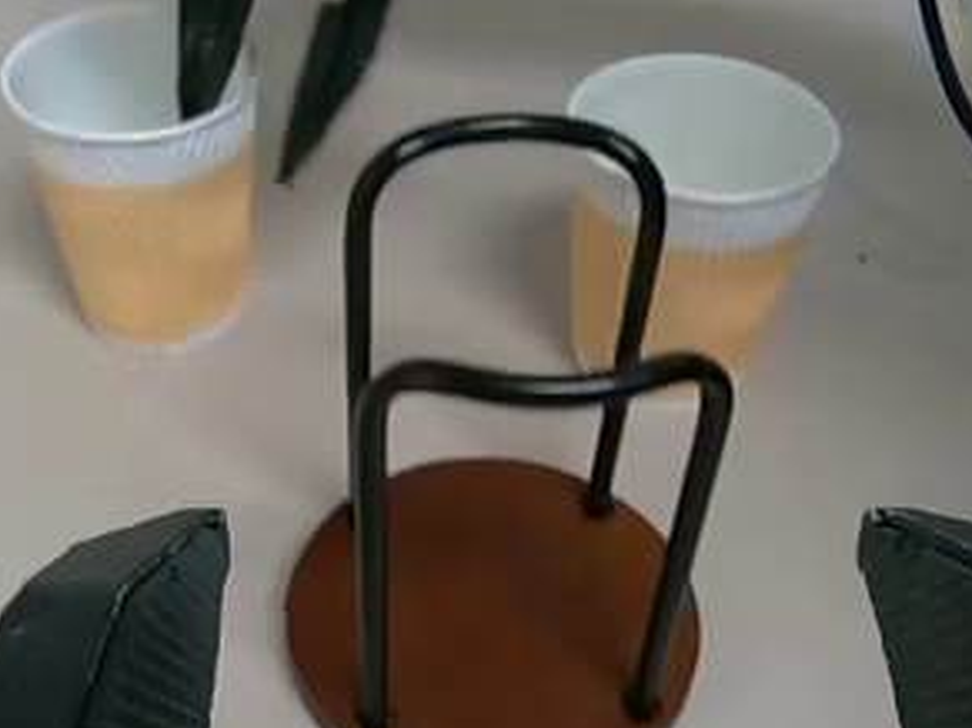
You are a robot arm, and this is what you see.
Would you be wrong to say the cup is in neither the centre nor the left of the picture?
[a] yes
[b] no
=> a
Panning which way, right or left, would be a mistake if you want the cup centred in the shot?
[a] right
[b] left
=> a
